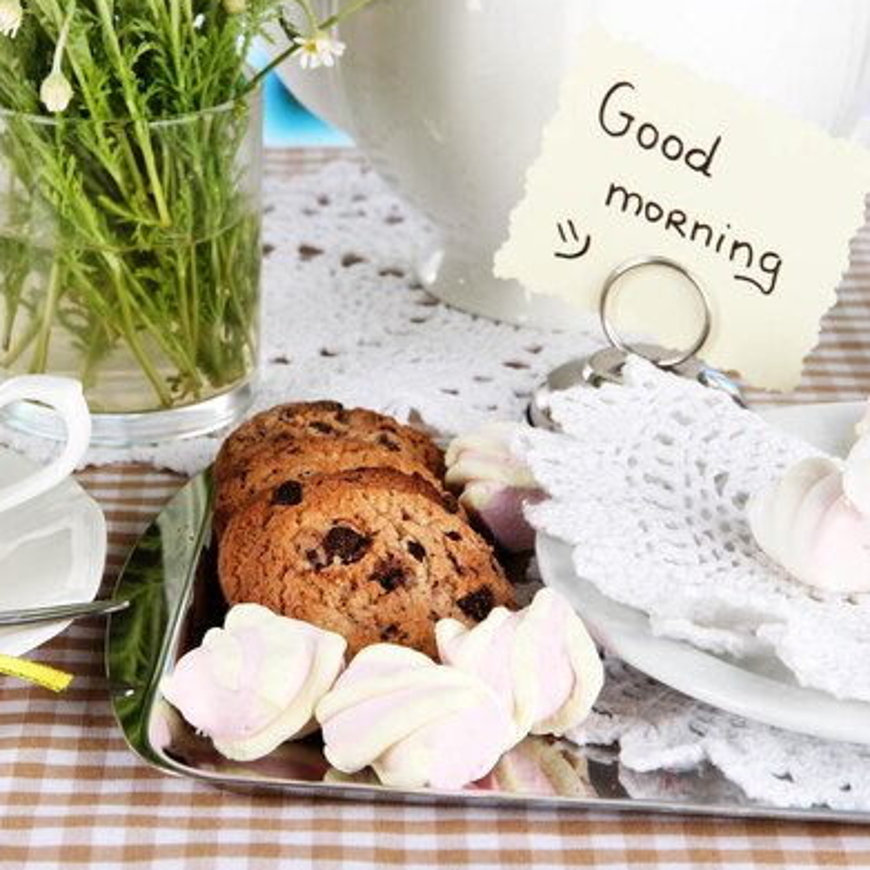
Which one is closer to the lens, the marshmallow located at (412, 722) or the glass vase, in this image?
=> marshmallow
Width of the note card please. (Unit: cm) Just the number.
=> 9.1
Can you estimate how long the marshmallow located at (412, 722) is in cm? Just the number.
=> 4.5
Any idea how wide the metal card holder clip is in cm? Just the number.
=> 5.5
